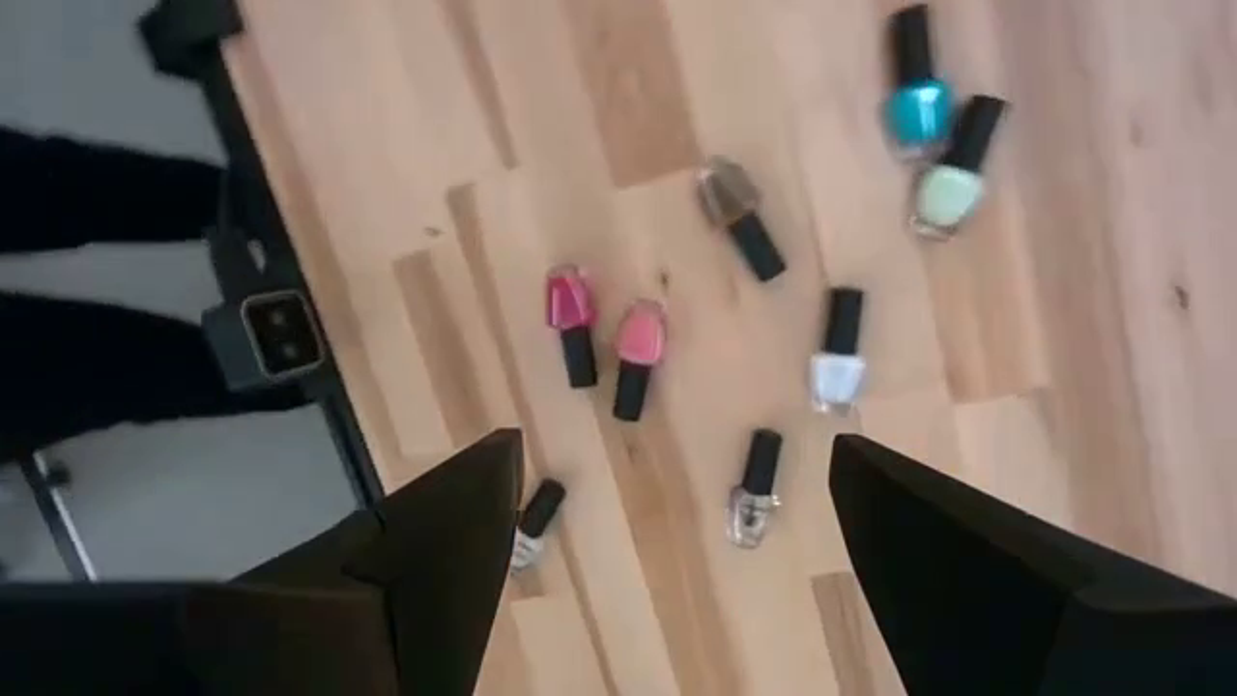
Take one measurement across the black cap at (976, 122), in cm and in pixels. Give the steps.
True span ≈ 3.1 cm
Endpoints: (959, 167), (988, 95)
Span in pixels = sqrt((988 - 959)^2 + (167 - 95)^2) = 78 px
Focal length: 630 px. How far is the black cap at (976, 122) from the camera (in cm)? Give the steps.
Depth = focal length * true span / span in pixels = 630 * 3.1 / 78 = 25.0 cm
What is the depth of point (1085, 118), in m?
0.274
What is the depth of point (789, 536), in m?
0.347
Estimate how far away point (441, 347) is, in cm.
35.8
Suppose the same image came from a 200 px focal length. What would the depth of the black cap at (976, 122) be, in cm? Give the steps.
Depth = focal length * true span / span in pixels = 200 * 3.1 / 78 = 7.9 cm
